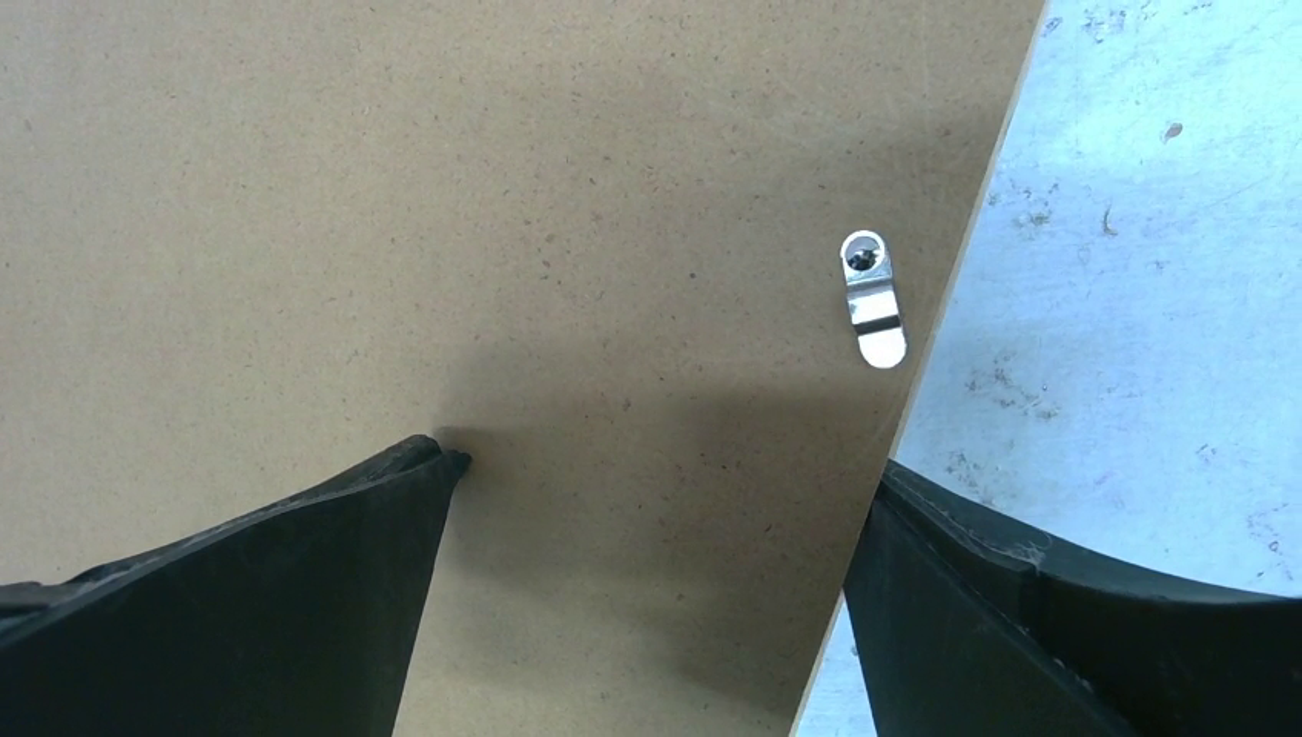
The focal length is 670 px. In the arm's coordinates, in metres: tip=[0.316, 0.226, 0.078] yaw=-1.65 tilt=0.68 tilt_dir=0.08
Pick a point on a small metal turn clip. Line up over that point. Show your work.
Small metal turn clip: at (865, 257)
Where the gripper would land: (632, 449)
Error right in the picture ≈ 0.043 m
Error up in the picture ≈ 0.044 m
Picture right, in the arm's axes = (cos(yaw), sin(yaw)) = (cos(-1.65), sin(-1.65)) = (-0.079, -0.997)
Picture up, in the arm's axes = (-sin(yaw), cos(yaw)) = (0.997, -0.079)
Move = error right · picture right + error up · picture up = 0.043 · (-0.079, -0.997) + 0.044 · (0.997, -0.079) = (0.040, -0.046) m
Goal = tip + move = (0.316, 0.226) + (0.040, -0.046) = (0.356, 0.180) m
Length of the move = √(0.040² + (-0.046)²) = 0.061 m
Lined up before the move (within 0.02 m)? 0.061 ≥ 0.02, so no
